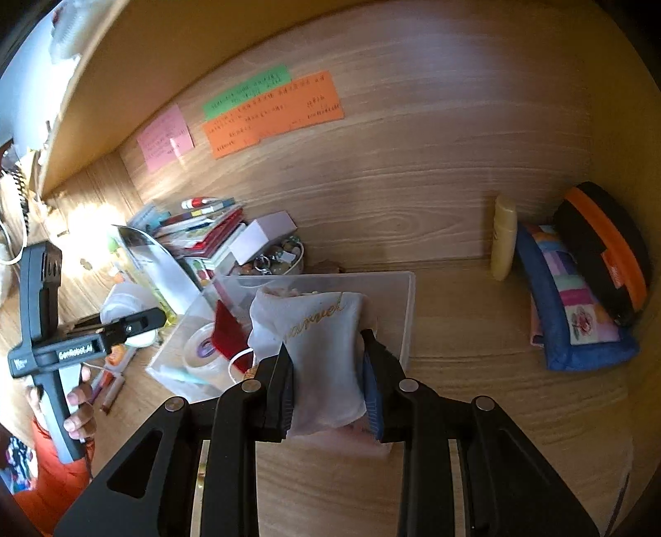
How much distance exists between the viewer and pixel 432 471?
4.4 cm

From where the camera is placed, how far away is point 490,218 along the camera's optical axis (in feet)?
0.84

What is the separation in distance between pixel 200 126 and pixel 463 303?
0.42 m

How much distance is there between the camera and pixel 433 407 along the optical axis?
0.07m

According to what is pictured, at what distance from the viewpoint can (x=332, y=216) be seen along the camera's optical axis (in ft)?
1.06

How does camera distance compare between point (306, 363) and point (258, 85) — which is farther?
point (258, 85)

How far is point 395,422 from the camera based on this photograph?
6.7 cm

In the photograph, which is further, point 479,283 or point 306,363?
point 479,283

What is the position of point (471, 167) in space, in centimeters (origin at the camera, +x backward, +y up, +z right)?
(-22.8, 12.1, 15.8)

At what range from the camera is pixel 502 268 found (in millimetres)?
246

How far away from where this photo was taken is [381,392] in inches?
3.03

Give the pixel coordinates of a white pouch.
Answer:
(318,347)

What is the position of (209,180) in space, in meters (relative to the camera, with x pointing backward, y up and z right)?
(-0.334, 0.146, -0.178)

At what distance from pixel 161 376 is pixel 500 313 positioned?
14.58 inches

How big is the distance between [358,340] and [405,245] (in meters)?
0.24

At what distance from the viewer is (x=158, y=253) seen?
29.0 centimetres

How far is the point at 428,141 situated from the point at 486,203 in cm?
10.1

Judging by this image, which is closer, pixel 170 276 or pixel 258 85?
pixel 258 85
